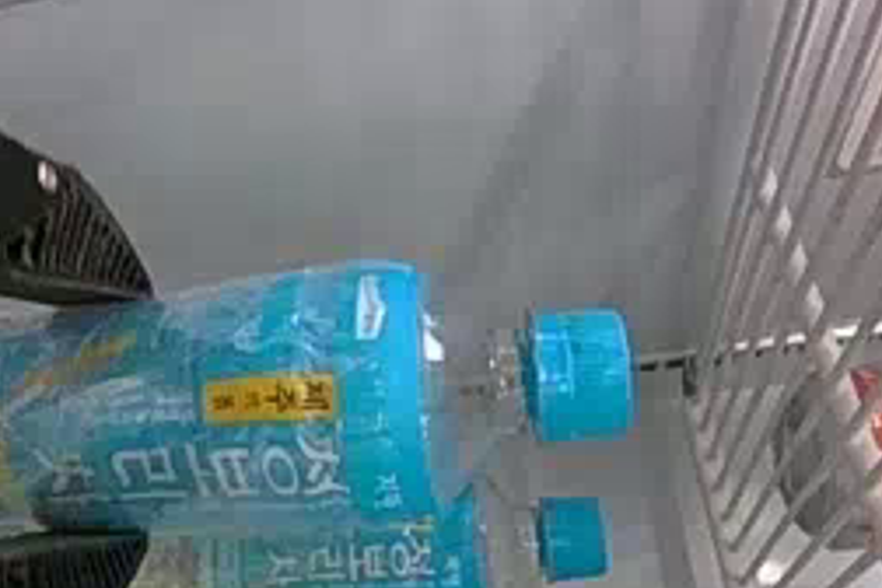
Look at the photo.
From the image, the width of the blue cap near x=579, y=355 is estimated at 24mm.
The blue cap near x=579, y=355 lies at roughly 177mm from the camera.
